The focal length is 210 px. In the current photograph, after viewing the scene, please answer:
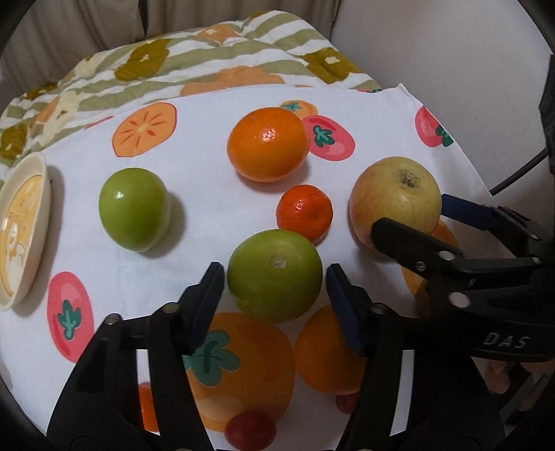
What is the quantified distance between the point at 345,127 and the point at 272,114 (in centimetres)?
11.0

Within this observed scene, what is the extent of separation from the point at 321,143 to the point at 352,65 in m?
0.59

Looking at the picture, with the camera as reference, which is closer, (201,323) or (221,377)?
(201,323)

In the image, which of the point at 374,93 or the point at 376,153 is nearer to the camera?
the point at 376,153

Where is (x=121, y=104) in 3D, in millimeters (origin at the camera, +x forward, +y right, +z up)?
(465, -474, 331)

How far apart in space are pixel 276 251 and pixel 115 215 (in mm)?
97

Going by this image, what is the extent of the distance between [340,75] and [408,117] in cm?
42.9

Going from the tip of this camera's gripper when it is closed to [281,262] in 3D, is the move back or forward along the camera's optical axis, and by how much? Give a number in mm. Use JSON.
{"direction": "back", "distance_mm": 32}

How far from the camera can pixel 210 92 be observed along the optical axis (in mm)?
219

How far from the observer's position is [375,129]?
0.22 m

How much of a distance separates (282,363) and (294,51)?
88.9 centimetres

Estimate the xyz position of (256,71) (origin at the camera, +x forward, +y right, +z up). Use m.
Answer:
(0.514, -0.056, 0.403)

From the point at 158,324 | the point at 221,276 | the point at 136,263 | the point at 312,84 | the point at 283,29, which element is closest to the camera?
the point at 158,324

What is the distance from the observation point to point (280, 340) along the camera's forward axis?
0.399 ft

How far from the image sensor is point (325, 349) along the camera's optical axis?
0.09 metres

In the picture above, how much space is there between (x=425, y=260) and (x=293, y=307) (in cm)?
6.5

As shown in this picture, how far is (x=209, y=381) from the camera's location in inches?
4.08

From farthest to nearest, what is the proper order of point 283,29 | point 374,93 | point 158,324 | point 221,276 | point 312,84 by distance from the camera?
point 283,29
point 312,84
point 374,93
point 221,276
point 158,324

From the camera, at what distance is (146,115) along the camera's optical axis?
0.20 meters

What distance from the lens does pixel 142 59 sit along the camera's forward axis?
0.53 m

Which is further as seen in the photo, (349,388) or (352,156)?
(352,156)

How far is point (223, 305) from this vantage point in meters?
0.13

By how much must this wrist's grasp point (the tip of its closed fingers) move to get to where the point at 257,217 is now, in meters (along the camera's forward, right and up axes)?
(0.027, -0.013, 0.032)

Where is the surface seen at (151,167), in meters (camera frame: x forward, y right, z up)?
(0.166, -0.112, 0.041)

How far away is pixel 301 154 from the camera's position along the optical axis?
0.14 meters

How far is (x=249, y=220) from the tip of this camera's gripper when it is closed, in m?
0.04

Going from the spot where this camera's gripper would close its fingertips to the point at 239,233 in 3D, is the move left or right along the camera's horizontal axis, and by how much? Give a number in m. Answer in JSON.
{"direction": "left", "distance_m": 0.026}
